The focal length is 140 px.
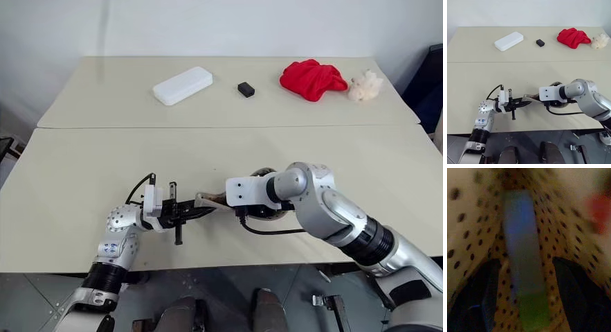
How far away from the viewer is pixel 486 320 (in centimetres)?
6.0

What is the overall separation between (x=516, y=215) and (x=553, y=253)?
0.04 meters

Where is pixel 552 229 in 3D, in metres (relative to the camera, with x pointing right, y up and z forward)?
(0.018, 0.016, 0.103)

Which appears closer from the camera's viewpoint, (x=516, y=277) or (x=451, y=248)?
(x=451, y=248)

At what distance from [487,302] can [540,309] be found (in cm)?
6.7

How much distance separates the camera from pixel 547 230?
10.7cm

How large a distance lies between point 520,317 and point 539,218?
8.5 cm

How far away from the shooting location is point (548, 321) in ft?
0.39

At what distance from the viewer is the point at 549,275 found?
119 mm

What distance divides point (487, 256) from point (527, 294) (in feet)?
0.15

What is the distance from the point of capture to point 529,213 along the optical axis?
0.10 metres

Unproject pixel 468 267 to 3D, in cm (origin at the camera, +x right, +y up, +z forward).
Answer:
(-3.4, -1.0, 7.2)

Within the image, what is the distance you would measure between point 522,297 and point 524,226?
0.06 metres

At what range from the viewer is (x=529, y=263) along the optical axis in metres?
0.11

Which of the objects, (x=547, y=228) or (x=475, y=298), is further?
(x=547, y=228)

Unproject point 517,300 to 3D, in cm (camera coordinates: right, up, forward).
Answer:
(-1.0, -4.2, 11.2)

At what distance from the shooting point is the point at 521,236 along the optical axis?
0.10 m

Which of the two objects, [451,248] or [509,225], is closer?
[451,248]

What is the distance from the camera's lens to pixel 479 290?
0.202ft

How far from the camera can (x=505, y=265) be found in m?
0.11
